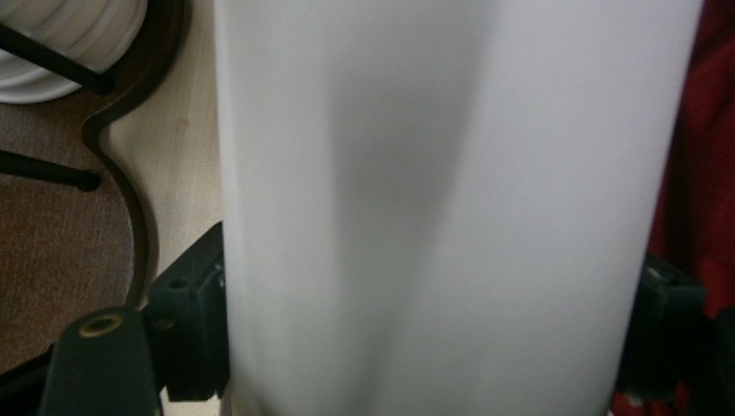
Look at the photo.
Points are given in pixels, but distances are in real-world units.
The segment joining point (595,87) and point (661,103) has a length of 1.2 cm.
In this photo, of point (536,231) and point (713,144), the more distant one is point (713,144).
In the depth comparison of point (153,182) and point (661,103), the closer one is point (661,103).
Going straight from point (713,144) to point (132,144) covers 25.9 cm.
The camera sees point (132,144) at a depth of 15.4 cm.
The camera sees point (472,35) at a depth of 4.6 cm.
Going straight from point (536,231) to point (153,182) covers 15.1 cm.
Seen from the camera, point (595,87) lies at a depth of 4.9 cm.
